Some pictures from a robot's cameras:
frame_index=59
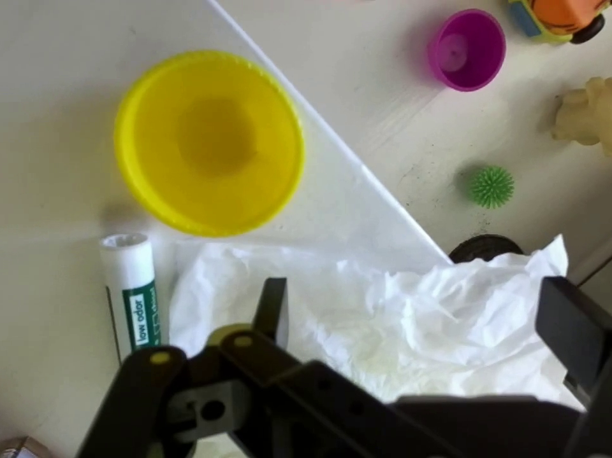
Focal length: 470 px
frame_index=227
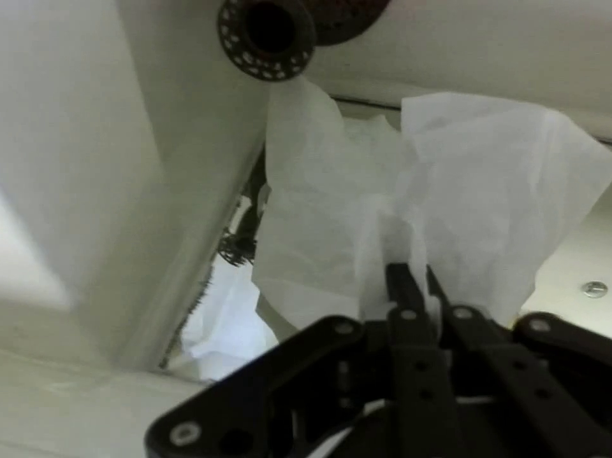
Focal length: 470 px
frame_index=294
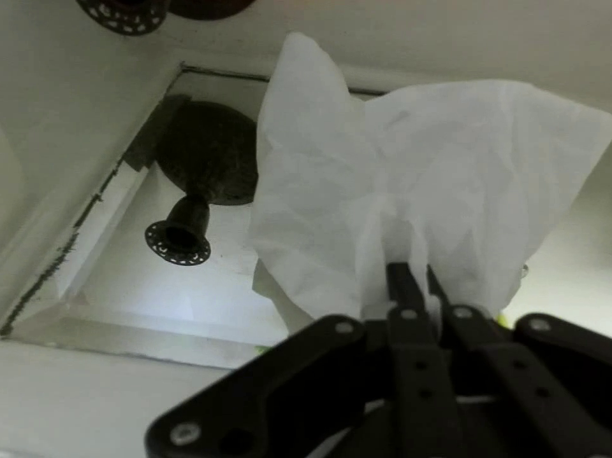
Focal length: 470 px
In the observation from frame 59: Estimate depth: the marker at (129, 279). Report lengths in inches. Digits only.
7.1
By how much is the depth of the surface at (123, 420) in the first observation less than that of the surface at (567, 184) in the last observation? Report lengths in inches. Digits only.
2.9
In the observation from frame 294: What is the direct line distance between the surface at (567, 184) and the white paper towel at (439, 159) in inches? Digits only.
1.8
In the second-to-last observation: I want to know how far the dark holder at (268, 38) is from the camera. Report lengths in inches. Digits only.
8.0
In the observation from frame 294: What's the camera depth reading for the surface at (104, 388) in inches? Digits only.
5.5
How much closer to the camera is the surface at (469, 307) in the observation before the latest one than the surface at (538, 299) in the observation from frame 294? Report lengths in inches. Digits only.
10.7
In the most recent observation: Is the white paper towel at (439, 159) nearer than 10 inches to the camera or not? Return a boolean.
True
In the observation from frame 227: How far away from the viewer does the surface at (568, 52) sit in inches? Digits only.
10.3
